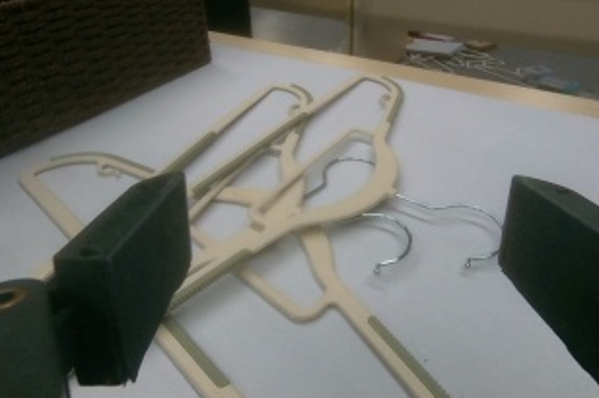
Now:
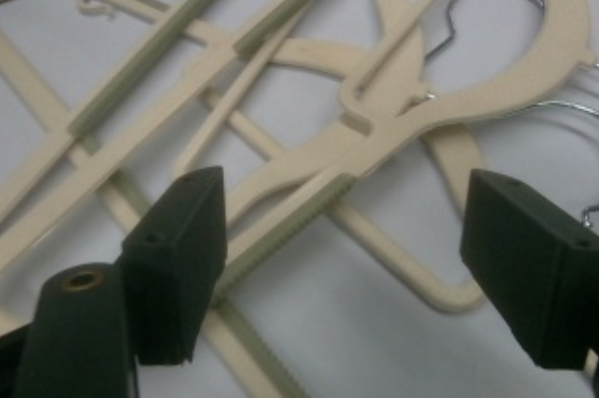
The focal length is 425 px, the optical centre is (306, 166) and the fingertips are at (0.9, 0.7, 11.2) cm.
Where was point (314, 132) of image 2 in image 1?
[233, 234]
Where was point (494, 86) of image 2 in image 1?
[339, 206]
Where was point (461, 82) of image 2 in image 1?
[322, 204]
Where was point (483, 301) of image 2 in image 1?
[320, 314]
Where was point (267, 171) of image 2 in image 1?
[201, 254]
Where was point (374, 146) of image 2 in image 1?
[265, 236]
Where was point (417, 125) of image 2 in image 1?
[291, 225]
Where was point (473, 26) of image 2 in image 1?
[338, 179]
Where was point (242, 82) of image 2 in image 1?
[195, 210]
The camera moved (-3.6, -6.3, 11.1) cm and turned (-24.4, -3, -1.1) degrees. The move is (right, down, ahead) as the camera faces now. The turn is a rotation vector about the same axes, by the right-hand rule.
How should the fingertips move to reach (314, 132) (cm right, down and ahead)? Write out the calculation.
Match in image 1: (233, 234)
Lens distortion: small
Without the rotation = (233, 234) rotated by (24.4, 3, 1.1) degrees = (255, 49)
Disparity in y = 49 − 132 = -83 px
Pixels from centre = 49 − 166 = -117 px
Depth = (focal length × move down − pixels from centre × move ahead) / disparity = (425 × (-6.3) − (-117) × 11.1) / (-83) = (-2677.5 − (-1298.7)) / (-83) = -1378.8 / (-83) = 16.6 cm
Right of the camera = (x − centre x) × depth / focal length = (314 − 306) × 16.6 / 425 = 0.3 cm
Down from the camera = (y − centre y) × depth / focal length = (132 − 166) × 16.6 / 425 = -1.3 cm
Offset = (right, down, depth) − fingertips = (0.3, -1.3, 16.6) − (0.9, 0.7, 11.2) = (-0.6, -2.0, 5.4) cm
Is that point where the fingertips would close? no
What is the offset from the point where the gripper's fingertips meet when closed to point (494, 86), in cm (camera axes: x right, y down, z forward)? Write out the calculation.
Match in image 1: (339, 206)
Lens distortion: small
Without the rotation = (339, 206) rotated by (24.4, 3, 1.1) degrees = (365, 20)
Disparity in x = 365 − 494 = -129 px
Pixels from centre = 365 − 306 = 59 px
Depth = (focal length × move right − pixels from centre × move ahead) / disparity = (425 × (-3.6) − 59 × 11.1) / (-129) = (-1530 − 654.9) / (-129) = -2184.9 / (-129) = 16.9 cm
Right of the camera = (x − centre x) × depth / focal length = (494 − 306) × 16.9 / 425 = 7.5 cm
Down from the camera = (y − centre y) × depth / focal length = (86 − 166) × 16.9 / 425 = -3.2 cm
Offset = (right, down, depth) − fingertips = (7.5, -3.2, 16.9) − (0.9, 0.7, 11.2) = (6.6, -3.9, 5.7) cm
Is that point where the fingertips would close? no
